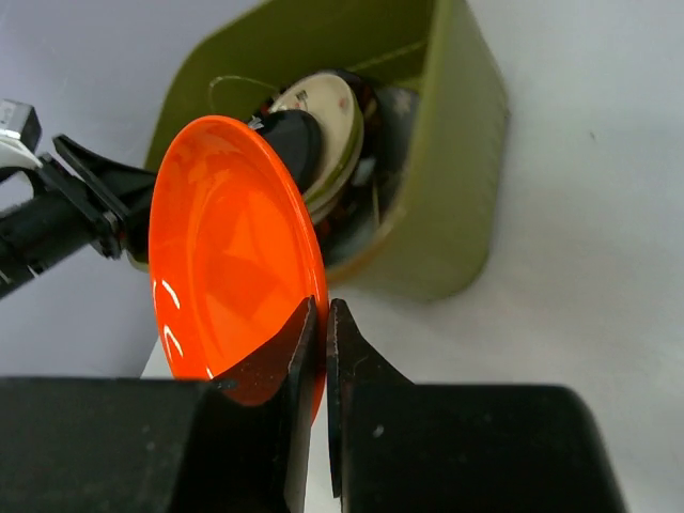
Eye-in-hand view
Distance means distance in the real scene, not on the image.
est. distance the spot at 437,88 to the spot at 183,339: 7.8 inches
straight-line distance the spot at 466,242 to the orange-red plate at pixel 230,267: 7.7 inches
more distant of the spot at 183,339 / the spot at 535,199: The spot at 535,199
